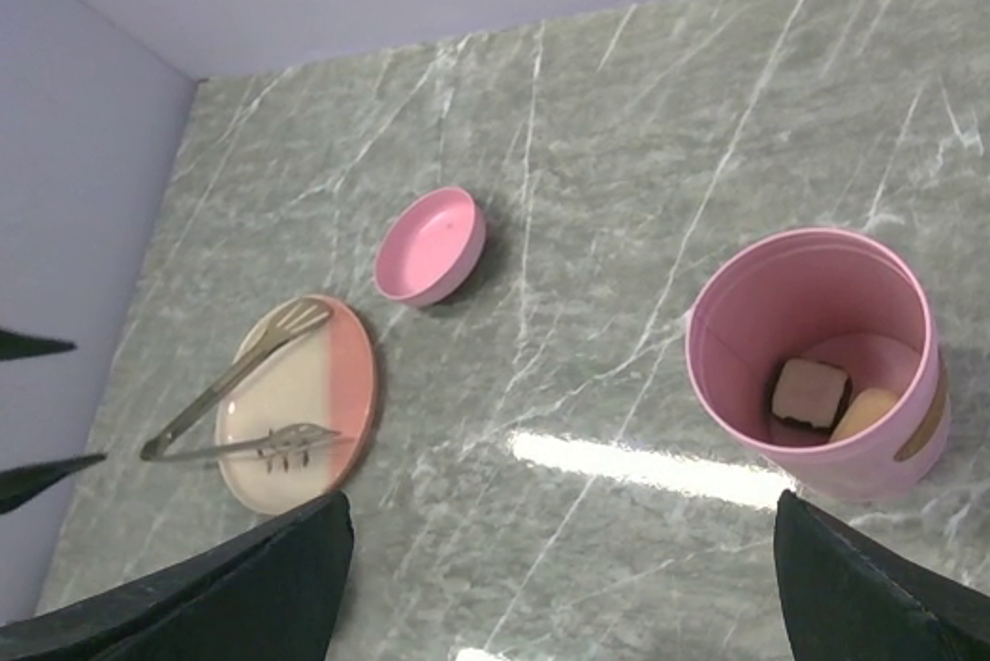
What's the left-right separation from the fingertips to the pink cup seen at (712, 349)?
right by 6.9 centimeters

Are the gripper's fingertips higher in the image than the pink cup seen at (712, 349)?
no

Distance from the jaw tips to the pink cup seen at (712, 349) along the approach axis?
18.7 centimeters

